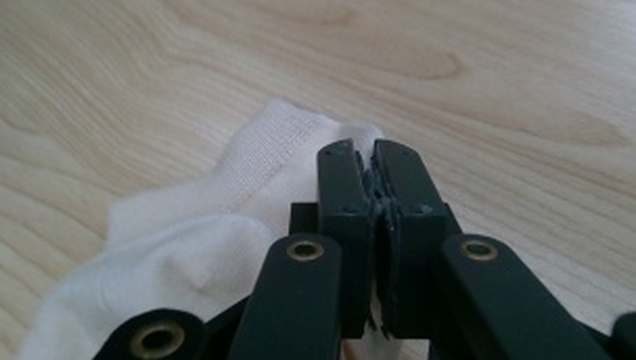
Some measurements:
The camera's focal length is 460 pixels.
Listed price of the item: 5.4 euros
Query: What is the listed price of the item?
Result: 5.4 euros
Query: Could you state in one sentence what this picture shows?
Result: The picture shows a dark two-jawed gripper in front of a white, sock-like piece of fabric on a light wood-grain surface.
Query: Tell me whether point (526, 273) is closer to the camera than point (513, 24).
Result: Yes.
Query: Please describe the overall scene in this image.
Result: A dark gripper with two jaws close together extends into the view from the bottom edge. Behind it, a piece of soft white fabric with a ribbed band lies on a surface with a light wood grain. The rest of the surface in view appears clear.
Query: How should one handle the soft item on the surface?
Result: Grasp a raised fold of the fabric gently and lift it slowly.
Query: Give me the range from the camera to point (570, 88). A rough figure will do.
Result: 14 centimetres.
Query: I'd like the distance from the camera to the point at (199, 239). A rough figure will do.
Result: 10 centimetres.
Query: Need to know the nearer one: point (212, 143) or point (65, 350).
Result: Point (65, 350).
